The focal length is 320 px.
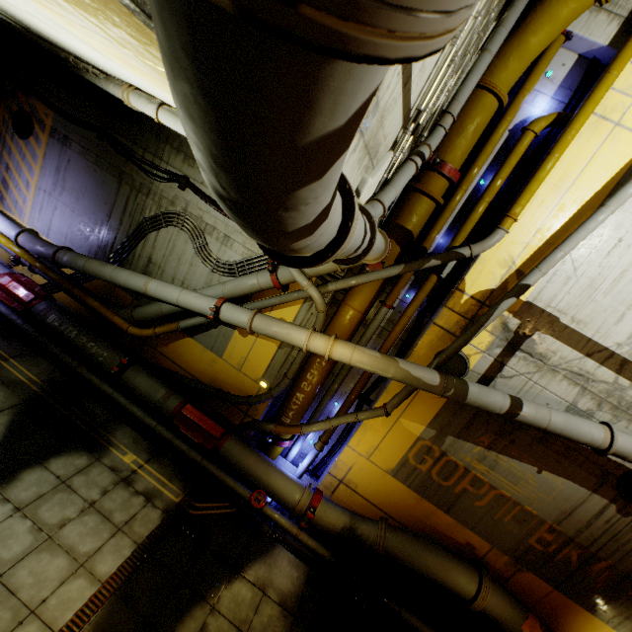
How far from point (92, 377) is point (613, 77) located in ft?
42.8

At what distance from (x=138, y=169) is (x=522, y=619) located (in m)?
14.6

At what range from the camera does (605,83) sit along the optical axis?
18.5 ft

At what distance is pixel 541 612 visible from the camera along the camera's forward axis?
26.1 feet

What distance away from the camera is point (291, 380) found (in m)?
8.47

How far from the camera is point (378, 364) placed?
266 inches

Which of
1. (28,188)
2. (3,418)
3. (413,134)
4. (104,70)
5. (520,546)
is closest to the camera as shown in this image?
(413,134)

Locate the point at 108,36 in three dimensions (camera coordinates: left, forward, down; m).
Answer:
(1.20, 1.83, -1.62)

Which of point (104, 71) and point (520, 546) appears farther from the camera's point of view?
point (520, 546)

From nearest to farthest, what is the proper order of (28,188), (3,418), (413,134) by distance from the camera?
(413,134), (3,418), (28,188)

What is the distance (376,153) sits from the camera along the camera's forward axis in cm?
393

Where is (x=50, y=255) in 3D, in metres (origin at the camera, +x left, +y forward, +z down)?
(7.31, 8.71, -1.67)

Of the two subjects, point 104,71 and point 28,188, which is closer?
point 104,71

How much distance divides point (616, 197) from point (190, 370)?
1077 centimetres

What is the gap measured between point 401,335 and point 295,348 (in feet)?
9.21

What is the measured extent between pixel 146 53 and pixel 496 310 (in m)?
6.94

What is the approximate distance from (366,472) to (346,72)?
9.39m

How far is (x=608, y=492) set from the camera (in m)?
7.08

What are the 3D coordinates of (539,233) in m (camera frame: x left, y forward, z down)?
(-4.69, 6.62, -1.73)

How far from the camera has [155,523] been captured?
21.1ft

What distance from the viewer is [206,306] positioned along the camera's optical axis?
25.1ft

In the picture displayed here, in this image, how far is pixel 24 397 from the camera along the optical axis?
737 centimetres

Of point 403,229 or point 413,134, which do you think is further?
point 403,229
